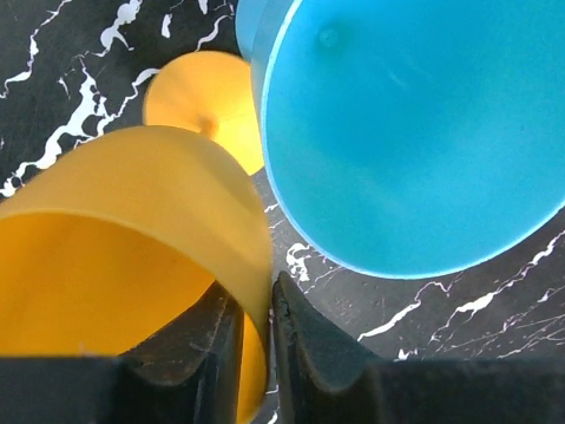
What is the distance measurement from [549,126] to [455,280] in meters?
0.235

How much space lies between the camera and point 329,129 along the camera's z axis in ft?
0.571

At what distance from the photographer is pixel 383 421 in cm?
3.1

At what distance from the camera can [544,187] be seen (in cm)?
11.7

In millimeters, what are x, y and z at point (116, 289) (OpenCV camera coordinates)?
(-59, 28, 161)

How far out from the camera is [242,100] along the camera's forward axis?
0.240 meters

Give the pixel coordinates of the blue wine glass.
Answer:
[447, 99]

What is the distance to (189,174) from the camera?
0.127m

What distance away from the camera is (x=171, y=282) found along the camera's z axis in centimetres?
17.2

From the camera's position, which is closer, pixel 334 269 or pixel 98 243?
pixel 98 243

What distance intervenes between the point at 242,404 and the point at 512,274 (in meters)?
0.275

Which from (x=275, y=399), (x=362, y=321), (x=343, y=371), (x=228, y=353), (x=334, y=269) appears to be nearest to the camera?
(x=343, y=371)

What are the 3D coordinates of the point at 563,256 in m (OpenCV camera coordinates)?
(0.203, 0.032, 0.339)

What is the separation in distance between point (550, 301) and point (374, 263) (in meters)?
0.306

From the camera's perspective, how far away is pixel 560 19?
10.9 cm

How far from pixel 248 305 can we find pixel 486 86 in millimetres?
94

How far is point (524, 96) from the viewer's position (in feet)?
0.413
